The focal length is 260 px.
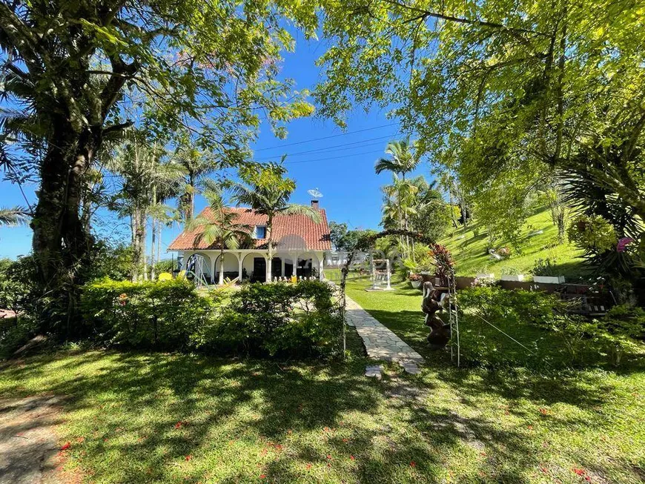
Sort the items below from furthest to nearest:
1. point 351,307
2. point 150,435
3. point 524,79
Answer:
point 351,307 → point 524,79 → point 150,435

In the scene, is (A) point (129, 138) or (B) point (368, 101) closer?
(B) point (368, 101)

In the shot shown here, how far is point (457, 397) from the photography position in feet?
12.2

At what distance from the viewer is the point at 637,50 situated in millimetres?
3432

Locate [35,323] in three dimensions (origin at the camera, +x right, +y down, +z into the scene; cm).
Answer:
(-607, 172, 549)

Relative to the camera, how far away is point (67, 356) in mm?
5133

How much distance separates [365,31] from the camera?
15.8 feet

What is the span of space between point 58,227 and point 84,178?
119 cm

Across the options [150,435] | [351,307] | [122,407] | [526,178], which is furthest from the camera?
[351,307]

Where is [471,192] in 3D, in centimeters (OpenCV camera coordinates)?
(441, -147, 771)

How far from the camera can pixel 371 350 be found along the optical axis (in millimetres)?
5602

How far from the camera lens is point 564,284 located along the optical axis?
804cm

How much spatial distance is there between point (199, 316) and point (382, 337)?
4.30 metres

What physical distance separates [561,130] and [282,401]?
663 centimetres

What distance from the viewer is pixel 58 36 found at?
436 centimetres

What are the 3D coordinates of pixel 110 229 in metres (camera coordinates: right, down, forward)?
(-5.24, -0.31, 6.43)

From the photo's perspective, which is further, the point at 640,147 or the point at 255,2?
the point at 640,147

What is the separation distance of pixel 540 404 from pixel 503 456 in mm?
1523

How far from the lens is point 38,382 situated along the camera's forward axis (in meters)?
4.08

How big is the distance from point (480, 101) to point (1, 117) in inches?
591

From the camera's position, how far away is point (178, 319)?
5188 mm

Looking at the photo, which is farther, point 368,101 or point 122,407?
point 368,101

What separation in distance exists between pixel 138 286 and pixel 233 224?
48.9 ft
